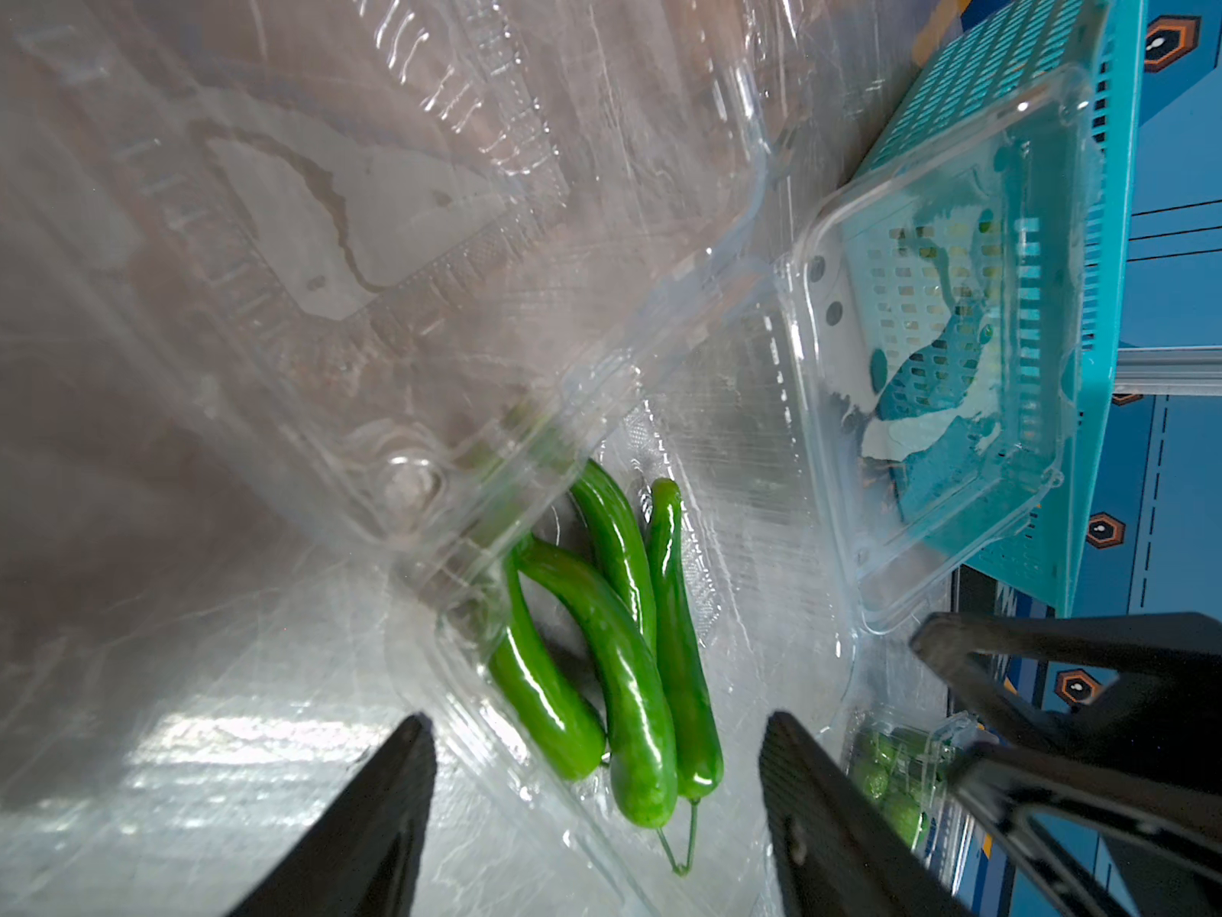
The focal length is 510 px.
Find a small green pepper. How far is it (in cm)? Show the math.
Pixel: (641, 727)
Endpoints: (559, 548), (670, 816)
Apparent span = √((670 − 559)² + (816 − 548)²) = 290 px
True span ≈ 8.9 cm
Depth = focal length × true span ÷ apparent span = 510 × 8.9 ÷ 290 = 15.7 cm
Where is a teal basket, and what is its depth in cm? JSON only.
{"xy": [1013, 49], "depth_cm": 25.0}
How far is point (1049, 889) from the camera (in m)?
0.13
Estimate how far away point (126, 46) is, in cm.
9.1
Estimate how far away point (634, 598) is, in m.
0.17
